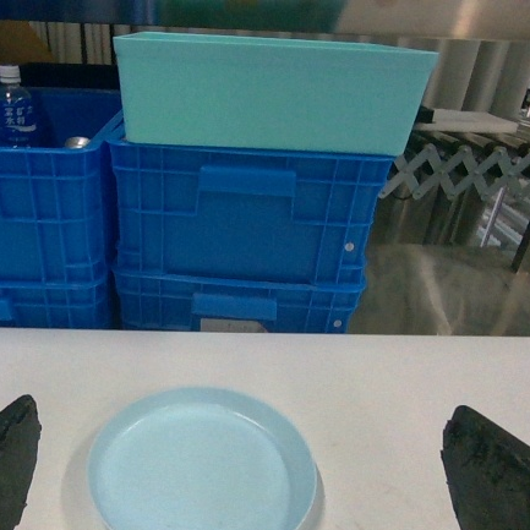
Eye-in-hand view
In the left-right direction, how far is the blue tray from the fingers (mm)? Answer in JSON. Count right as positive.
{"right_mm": -3}
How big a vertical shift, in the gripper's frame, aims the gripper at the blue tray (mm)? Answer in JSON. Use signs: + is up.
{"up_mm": -257}
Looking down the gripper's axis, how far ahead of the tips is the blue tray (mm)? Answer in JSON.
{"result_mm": 205}
